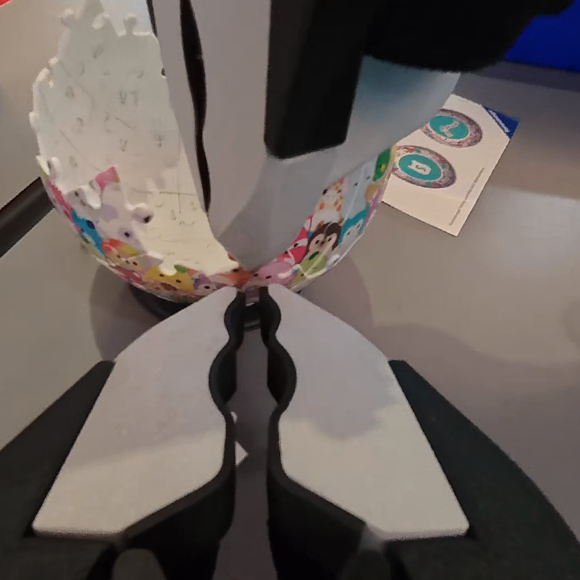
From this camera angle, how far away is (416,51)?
73mm

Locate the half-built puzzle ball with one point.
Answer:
(130, 189)

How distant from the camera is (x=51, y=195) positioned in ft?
0.467

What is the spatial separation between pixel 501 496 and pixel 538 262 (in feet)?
0.732

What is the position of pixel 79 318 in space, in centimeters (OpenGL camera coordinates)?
(-9.7, -1.4, -19.4)

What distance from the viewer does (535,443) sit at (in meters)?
0.191

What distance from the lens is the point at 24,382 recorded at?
172 mm

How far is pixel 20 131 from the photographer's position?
267 mm

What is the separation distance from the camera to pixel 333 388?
8.7cm

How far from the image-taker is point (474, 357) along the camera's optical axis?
0.214 m

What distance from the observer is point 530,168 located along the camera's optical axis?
31.6 centimetres

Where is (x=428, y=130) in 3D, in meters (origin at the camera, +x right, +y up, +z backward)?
(0.095, 0.108, -0.327)
